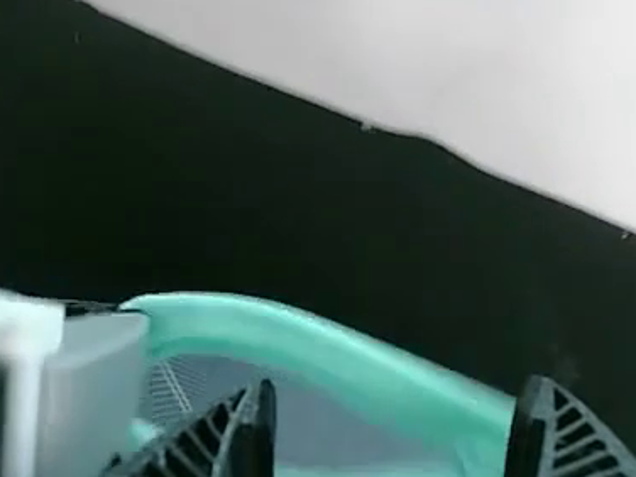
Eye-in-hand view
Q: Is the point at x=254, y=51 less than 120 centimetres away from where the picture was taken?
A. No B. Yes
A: B
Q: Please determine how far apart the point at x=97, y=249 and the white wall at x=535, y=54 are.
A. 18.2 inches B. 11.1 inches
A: B
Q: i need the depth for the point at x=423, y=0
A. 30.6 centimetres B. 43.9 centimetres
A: B
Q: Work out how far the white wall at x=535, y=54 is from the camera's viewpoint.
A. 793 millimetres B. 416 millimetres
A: B
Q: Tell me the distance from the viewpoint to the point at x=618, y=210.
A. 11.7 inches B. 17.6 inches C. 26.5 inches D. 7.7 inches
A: B
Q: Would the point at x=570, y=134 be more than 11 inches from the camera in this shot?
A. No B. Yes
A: B
